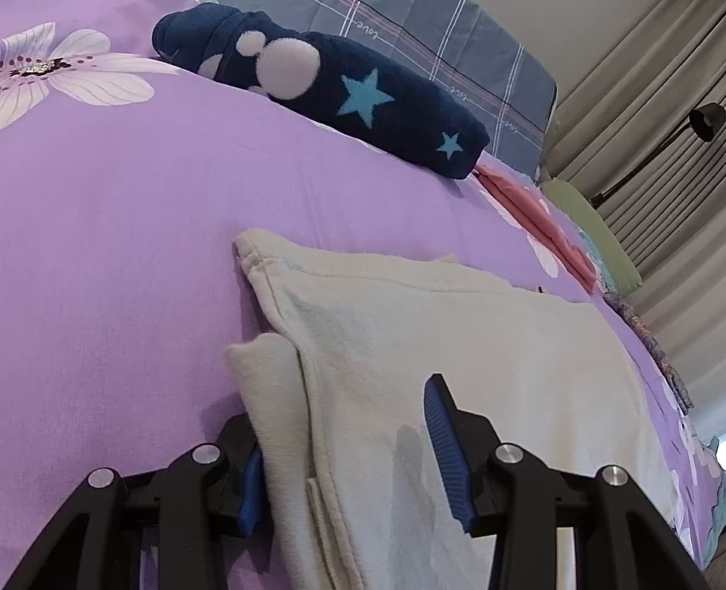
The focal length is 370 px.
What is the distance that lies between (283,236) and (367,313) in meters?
0.052

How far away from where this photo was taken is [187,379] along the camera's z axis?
98 millimetres

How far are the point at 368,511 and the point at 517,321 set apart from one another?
0.592ft

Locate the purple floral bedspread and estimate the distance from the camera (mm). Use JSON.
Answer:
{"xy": [64, 274], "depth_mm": 91}

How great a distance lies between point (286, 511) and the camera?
8.0cm

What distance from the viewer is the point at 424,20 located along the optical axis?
2.670ft

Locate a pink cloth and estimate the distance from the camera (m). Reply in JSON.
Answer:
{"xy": [531, 215], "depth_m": 0.533}

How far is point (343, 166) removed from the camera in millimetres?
246

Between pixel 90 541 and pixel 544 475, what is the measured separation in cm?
9.4

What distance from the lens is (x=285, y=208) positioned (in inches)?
6.94

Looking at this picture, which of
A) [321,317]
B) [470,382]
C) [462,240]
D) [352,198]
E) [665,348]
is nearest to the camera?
[321,317]

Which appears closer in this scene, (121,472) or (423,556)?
(121,472)

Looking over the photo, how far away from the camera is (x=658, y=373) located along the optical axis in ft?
1.603

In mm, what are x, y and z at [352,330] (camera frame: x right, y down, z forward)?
(-4, 13, 141)

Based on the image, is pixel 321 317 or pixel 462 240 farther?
pixel 462 240

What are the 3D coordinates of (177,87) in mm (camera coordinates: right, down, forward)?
(-130, -145, 204)

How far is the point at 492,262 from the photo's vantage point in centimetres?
28.8

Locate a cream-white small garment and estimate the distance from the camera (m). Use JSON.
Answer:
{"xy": [453, 358], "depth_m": 0.170}

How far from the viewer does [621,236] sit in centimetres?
117.4

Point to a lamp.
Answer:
(705, 122)

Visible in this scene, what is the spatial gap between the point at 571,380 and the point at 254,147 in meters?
0.271
